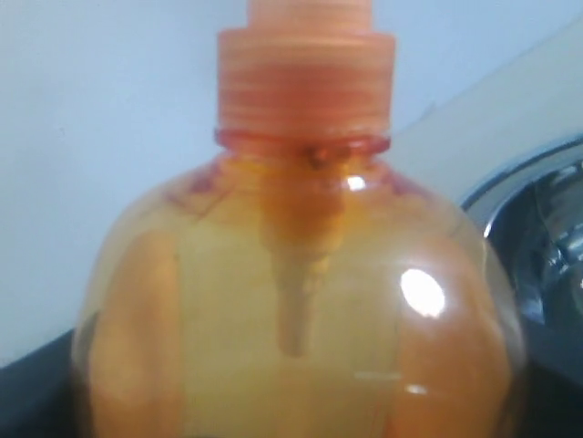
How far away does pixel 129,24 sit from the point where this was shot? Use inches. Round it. 13 inches
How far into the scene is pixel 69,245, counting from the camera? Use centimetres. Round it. 41 centimetres
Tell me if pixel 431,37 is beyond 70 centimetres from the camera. No
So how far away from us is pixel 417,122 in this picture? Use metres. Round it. 0.44 metres
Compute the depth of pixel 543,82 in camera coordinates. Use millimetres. 407 millimetres
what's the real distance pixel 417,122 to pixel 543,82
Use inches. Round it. 4 inches
